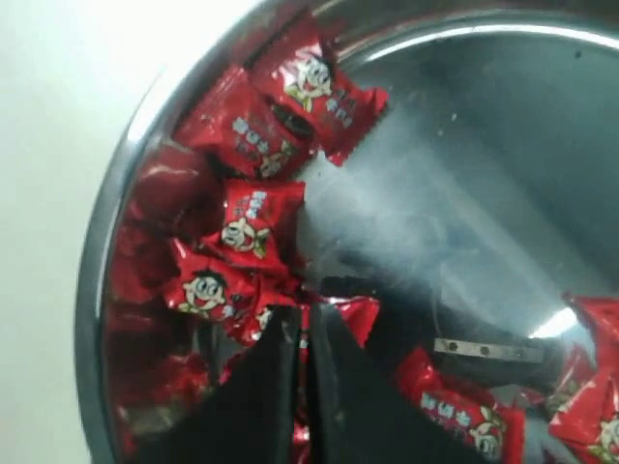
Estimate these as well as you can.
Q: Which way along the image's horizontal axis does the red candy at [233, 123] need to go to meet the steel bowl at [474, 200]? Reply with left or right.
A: Right
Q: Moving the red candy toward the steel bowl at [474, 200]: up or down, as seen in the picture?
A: Down
